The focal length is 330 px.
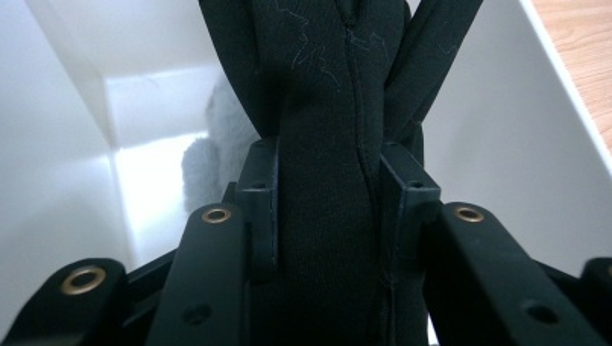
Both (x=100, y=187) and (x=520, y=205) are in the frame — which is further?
(x=100, y=187)

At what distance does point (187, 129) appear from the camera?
233 millimetres

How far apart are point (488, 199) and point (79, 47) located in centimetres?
26.1

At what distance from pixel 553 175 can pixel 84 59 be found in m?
0.27

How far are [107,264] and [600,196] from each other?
0.549 feet

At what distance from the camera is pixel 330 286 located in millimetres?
89

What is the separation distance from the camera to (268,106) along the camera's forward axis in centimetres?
10.1

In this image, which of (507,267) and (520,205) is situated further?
(520,205)

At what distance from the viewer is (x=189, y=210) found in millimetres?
216

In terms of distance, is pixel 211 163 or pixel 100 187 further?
pixel 211 163

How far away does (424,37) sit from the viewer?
98 mm

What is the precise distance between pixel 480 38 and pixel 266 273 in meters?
0.16

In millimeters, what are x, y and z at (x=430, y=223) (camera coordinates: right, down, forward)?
(29, 12, 78)

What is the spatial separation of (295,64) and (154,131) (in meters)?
0.17

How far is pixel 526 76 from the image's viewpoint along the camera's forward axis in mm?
146

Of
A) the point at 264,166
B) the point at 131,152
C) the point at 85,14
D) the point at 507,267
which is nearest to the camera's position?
the point at 507,267

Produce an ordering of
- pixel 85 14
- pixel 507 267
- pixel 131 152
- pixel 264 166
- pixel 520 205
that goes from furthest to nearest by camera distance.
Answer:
pixel 131 152 → pixel 85 14 → pixel 520 205 → pixel 264 166 → pixel 507 267

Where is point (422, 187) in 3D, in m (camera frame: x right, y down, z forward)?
(0.028, 0.003, 0.079)

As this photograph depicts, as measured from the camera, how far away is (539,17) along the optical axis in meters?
0.36

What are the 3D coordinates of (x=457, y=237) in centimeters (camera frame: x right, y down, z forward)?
(3.1, 1.3, 6.8)

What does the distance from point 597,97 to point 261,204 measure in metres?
0.42

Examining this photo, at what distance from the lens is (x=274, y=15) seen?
0.300 ft

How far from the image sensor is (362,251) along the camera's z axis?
0.09m
